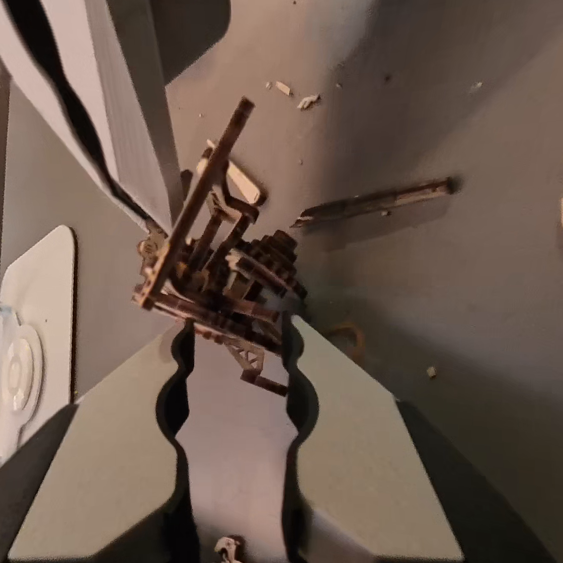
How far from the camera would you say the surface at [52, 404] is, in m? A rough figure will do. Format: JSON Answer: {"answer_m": 0.27}
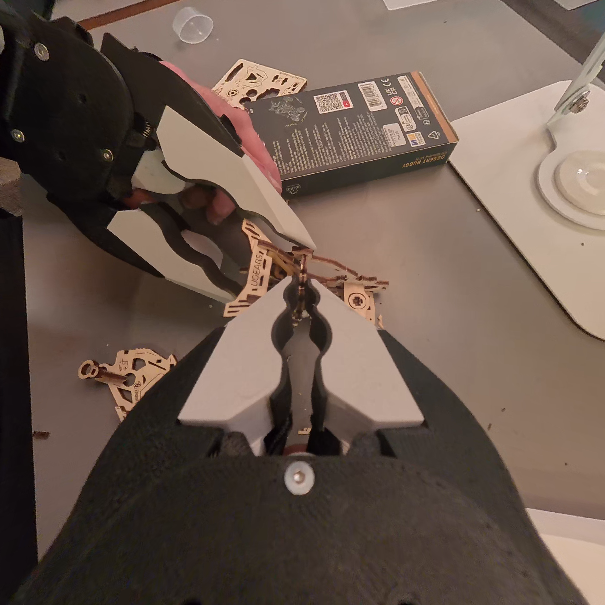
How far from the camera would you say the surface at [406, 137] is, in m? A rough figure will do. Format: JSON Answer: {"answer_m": 0.21}
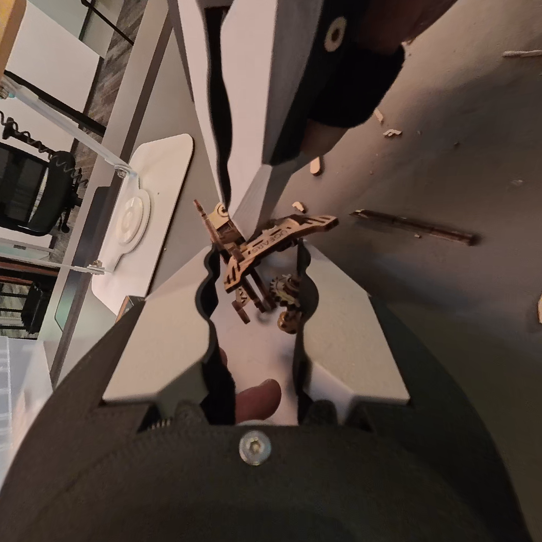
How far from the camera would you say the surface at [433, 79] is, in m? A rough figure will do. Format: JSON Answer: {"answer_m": 0.14}
